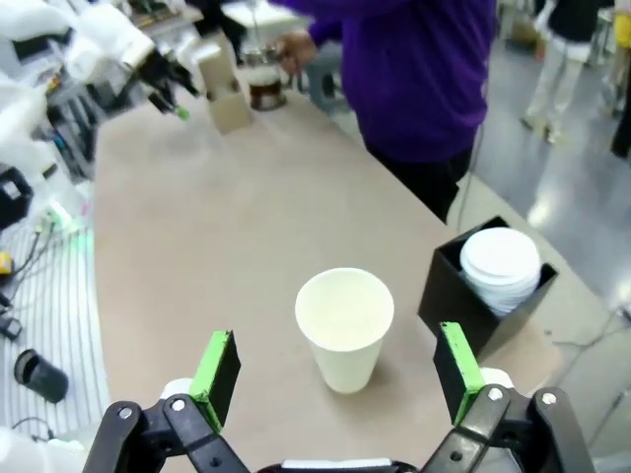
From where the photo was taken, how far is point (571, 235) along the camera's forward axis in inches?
65.45

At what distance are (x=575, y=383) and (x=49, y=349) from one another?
1786 mm

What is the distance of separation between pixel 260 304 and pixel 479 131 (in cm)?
238.0

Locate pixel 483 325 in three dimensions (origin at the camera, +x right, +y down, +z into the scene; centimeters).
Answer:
(17.6, 8.5, 34.2)

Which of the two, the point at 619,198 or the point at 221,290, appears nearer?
the point at 221,290

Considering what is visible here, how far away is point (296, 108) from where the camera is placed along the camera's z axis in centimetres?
89.1

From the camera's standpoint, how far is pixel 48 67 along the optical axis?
2.122m

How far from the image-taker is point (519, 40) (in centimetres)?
363.9

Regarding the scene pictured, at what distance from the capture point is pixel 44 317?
693 millimetres

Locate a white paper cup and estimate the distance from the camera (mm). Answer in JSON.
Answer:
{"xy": [344, 330], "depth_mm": 398}

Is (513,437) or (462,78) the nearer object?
(513,437)

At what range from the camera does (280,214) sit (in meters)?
0.640

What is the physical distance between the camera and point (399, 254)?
55.9 cm

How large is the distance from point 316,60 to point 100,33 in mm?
1947

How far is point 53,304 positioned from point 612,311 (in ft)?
7.331

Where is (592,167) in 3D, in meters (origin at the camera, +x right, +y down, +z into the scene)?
(2.049, -0.576, 2.050)

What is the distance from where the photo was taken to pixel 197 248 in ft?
1.976

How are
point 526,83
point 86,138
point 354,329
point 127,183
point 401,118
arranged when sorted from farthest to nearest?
point 526,83 > point 86,138 > point 127,183 > point 401,118 > point 354,329
